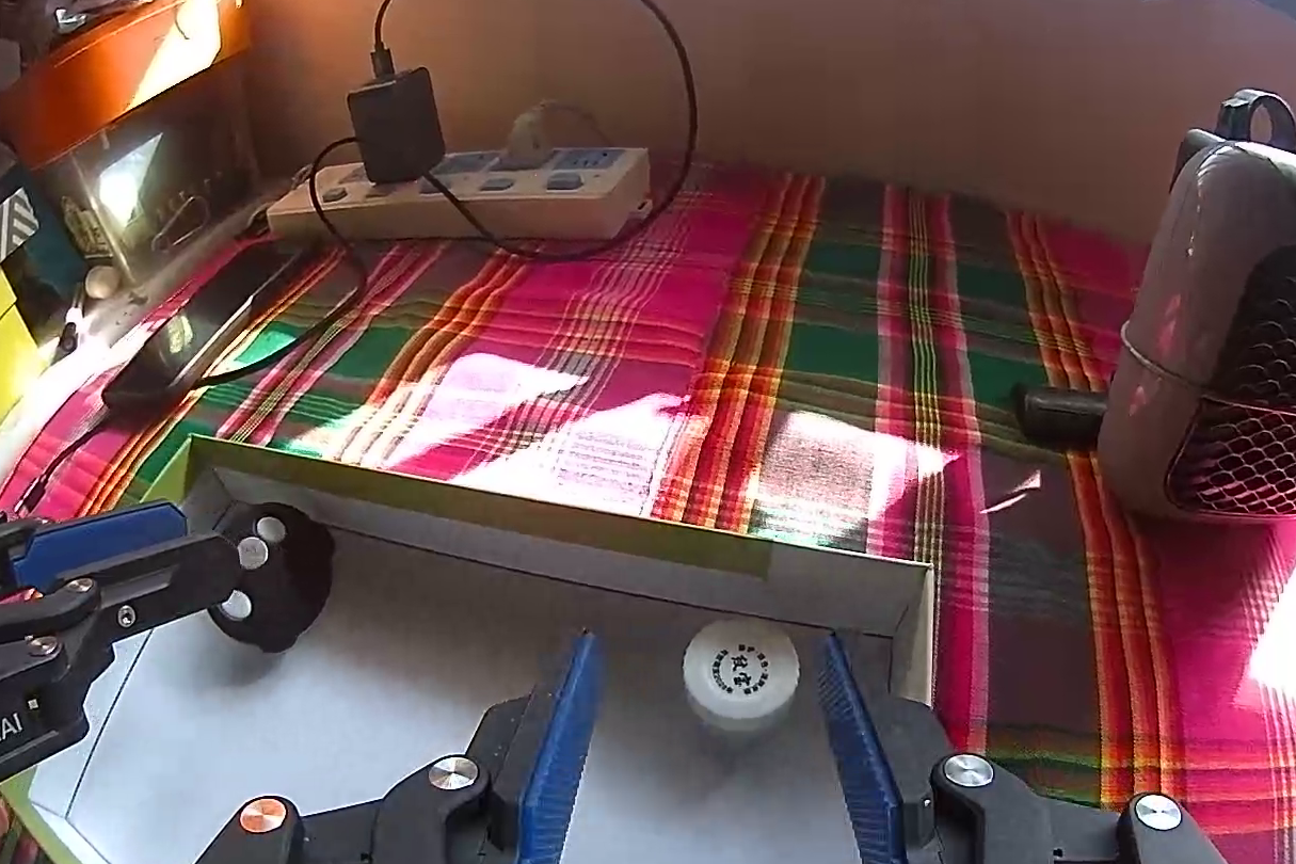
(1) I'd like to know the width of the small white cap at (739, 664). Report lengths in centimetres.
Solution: 2.6 cm
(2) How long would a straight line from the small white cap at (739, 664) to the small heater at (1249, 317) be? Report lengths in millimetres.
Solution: 166 mm
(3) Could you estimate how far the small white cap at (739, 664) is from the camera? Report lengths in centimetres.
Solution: 14.6 cm
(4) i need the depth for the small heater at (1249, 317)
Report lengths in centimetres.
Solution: 12.9 cm
